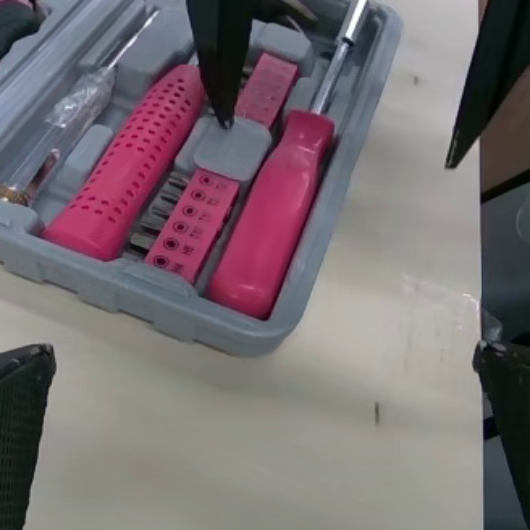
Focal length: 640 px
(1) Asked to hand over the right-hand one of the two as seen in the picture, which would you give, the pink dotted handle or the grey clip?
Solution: The grey clip
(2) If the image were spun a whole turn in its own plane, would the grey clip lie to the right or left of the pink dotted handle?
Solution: Right
